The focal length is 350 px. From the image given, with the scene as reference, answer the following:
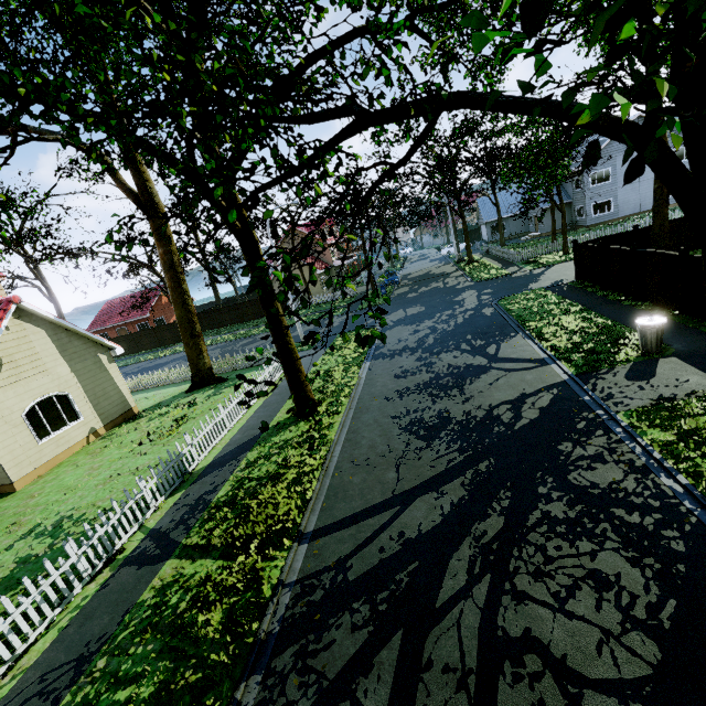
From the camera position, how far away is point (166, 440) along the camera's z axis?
44.4 feet

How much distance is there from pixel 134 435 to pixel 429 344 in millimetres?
13602

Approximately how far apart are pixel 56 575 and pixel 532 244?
4394 cm

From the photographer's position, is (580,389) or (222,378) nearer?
(580,389)

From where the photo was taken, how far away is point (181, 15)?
13961 mm

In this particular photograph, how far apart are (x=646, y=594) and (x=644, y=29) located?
6.14 metres

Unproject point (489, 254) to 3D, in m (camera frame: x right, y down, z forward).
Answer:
(16.10, -11.67, 41.72)

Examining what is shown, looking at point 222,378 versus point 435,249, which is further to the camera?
point 435,249

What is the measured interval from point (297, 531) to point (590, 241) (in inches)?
819

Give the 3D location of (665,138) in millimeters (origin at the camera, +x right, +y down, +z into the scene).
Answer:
(13995, -9602, 15797)

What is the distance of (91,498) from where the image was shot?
10.8 metres

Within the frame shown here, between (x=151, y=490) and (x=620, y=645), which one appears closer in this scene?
(x=620, y=645)

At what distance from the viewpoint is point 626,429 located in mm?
7703

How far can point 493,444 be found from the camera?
845 cm

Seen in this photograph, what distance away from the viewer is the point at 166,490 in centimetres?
1020

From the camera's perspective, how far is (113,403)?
17.0m

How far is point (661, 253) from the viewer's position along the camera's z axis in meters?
12.5

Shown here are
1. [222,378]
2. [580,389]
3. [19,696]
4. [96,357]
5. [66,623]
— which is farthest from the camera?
[222,378]

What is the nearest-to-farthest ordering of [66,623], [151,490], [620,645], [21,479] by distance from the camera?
[620,645] → [66,623] → [151,490] → [21,479]

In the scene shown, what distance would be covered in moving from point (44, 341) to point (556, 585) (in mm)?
18739

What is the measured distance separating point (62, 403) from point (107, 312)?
1692 inches

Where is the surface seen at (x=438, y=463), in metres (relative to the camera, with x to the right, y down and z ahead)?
(2.01, 2.61, 8.30)

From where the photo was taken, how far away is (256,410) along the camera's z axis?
46.8 ft
